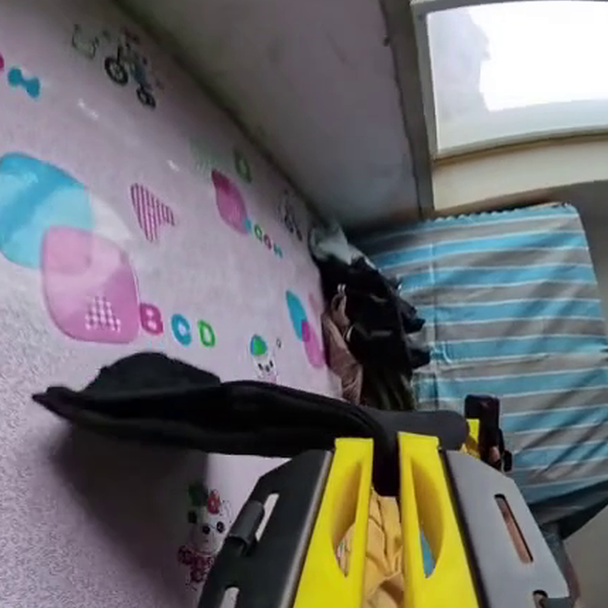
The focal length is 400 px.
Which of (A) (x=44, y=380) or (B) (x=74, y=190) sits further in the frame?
(B) (x=74, y=190)

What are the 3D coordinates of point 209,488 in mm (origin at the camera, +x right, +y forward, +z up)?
(-151, 549, -265)

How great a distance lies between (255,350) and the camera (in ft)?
2.87

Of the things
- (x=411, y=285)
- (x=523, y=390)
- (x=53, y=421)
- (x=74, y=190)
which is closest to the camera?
(x=53, y=421)

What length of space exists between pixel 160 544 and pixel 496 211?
210.8 centimetres

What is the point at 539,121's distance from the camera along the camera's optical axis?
1.83 meters

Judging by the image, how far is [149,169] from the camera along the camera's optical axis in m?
0.72

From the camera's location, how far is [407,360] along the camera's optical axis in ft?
4.38

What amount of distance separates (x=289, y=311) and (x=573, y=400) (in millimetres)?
1333

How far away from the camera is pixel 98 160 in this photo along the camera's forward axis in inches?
23.05

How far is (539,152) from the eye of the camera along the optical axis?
6.330 ft

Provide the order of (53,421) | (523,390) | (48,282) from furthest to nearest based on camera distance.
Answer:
(523,390) → (48,282) → (53,421)

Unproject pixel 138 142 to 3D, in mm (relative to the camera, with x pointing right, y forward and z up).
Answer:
(-302, 706, 310)

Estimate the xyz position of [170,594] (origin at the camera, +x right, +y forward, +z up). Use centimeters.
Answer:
(-18.2, 38.9, -33.7)

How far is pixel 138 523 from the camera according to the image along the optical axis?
407 millimetres

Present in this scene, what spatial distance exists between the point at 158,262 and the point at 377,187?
128.7 cm

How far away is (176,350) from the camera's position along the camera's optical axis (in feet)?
2.02

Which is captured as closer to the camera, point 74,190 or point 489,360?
point 74,190

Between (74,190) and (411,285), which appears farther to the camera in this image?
(411,285)

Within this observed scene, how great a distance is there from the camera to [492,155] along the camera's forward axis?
6.557 feet

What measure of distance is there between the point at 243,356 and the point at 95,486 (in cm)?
45.3

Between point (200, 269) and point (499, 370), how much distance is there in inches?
54.51

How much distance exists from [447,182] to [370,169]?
0.64m
